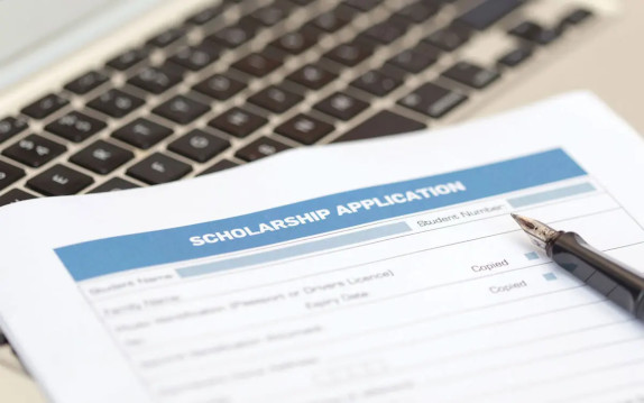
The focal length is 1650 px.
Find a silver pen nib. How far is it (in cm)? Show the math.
Pixel: (536, 230)
Edges: (511, 213), (551, 240)
Apparent size = √((551 − 511)² + (240 − 213)²) = 48 px
True size ≈ 1.6 cm
Distance = focal length × true size ÷ apparent size = 1650 × 1.6 ÷ 48 = 55.0 cm
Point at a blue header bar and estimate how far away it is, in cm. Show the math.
Pixel: (311, 217)
Edges: (64, 262), (580, 167)
Apparent size = √((580 − 64)² + (262 − 167)²) = 525 px
True size ≈ 17.2 cm
Distance = focal length × true size ÷ apparent size = 1650 × 17.2 ÷ 525 = 54.1 cm
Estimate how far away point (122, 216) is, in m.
0.54
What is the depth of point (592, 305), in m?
0.51
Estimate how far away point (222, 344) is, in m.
0.48
